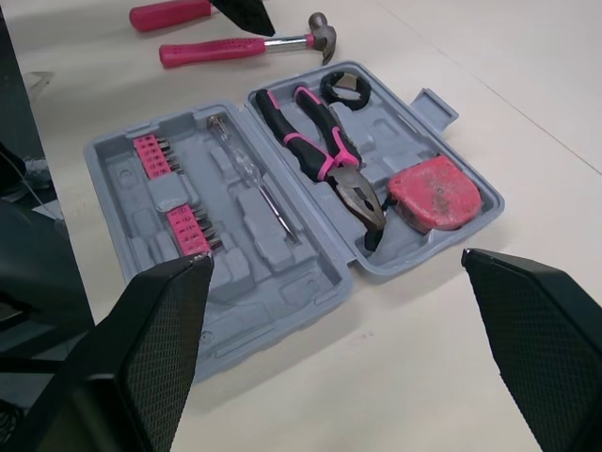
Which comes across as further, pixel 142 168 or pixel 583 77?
pixel 583 77

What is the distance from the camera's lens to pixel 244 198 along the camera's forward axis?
0.261 meters

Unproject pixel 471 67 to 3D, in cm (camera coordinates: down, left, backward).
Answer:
(-17.3, -18.2, -39.1)

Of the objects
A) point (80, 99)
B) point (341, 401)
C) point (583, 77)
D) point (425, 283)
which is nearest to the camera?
point (341, 401)

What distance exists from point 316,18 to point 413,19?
0.433ft

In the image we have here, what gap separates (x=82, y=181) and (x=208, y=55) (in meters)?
0.177

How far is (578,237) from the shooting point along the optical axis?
0.882ft

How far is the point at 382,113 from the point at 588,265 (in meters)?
0.193

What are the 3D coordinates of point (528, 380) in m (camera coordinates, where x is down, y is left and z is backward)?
(0.031, -0.046, -0.075)

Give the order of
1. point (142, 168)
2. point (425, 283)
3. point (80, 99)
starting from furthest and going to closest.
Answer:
point (80, 99)
point (142, 168)
point (425, 283)

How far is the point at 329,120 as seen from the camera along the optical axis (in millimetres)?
306

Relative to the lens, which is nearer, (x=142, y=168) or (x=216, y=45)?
(x=142, y=168)

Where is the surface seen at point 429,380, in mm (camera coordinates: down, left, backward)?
(86, -73, -210)

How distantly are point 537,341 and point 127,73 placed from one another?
1.316 feet

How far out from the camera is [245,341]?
20.6 centimetres

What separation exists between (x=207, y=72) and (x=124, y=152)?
0.423 ft

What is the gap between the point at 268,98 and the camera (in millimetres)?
308

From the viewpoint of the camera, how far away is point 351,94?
13.22 inches

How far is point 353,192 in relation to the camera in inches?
10.47

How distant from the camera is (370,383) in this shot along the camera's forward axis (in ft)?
0.682

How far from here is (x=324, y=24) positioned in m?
0.394

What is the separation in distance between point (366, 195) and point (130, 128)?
7.47 inches

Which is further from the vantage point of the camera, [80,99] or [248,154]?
[80,99]
